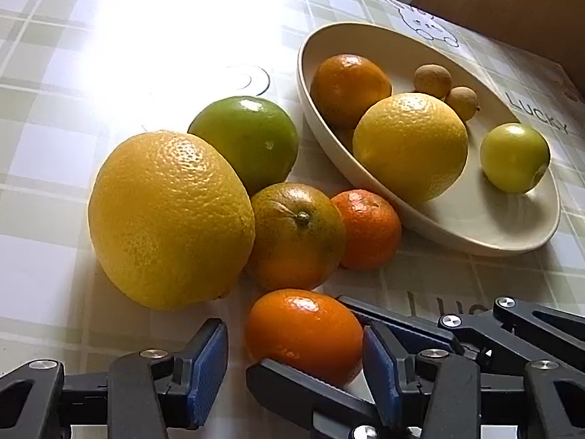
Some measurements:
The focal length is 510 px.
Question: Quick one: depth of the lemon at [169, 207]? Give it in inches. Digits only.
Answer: 6

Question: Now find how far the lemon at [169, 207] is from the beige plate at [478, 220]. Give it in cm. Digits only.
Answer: 21

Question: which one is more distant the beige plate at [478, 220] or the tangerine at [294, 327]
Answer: beige plate

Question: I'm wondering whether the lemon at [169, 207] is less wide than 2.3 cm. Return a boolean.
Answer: False

